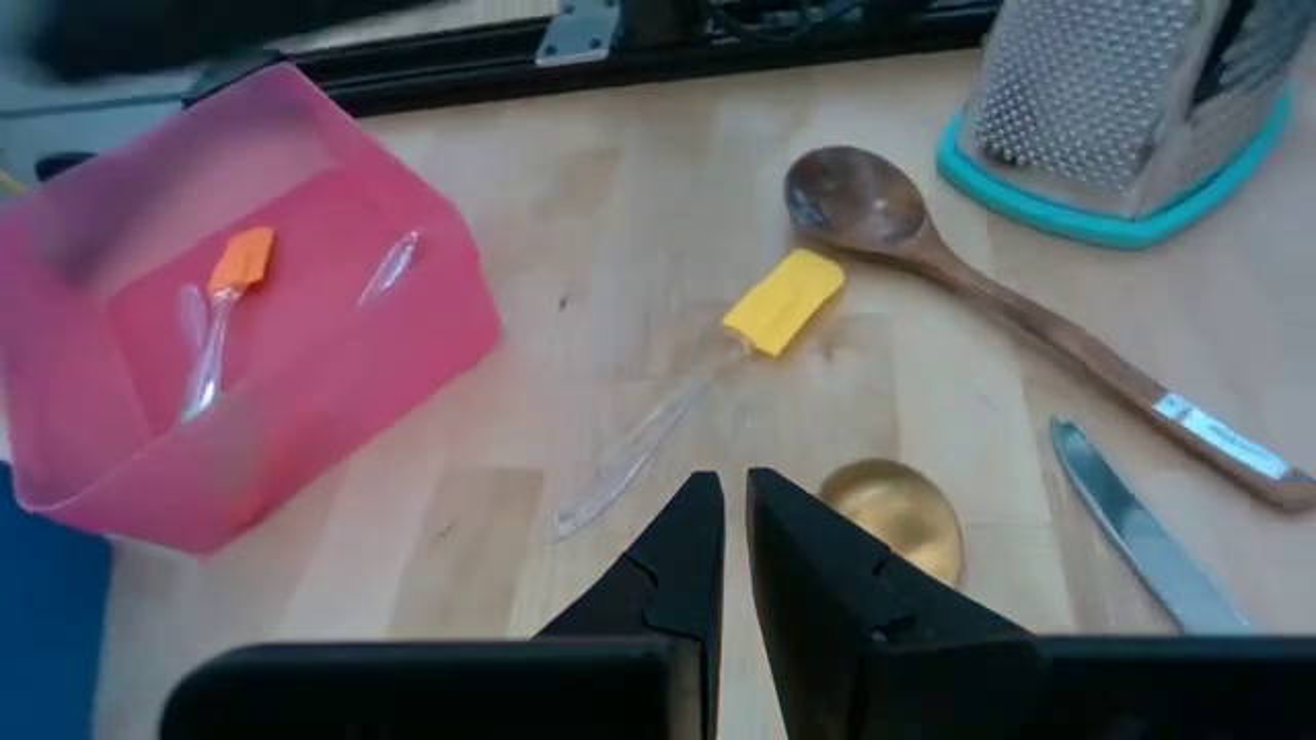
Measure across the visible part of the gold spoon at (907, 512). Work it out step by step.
True size ≈ 4.4 cm
Opposite edges: (843, 467), (963, 551)
Apparent size = √((963 - 843)² + (551 - 467)²) = 146 px
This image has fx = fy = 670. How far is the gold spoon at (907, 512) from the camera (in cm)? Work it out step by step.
Depth = focal length · true size / apparent size = 670 · 4.4 / 146 = 20.2 cm
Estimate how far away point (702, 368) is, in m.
0.286
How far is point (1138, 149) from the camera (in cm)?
25.7
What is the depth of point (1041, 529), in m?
0.219
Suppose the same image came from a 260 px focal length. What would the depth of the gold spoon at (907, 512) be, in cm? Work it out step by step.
Depth = focal length · true size / apparent size = 260 · 4.4 / 146 = 7.8 cm
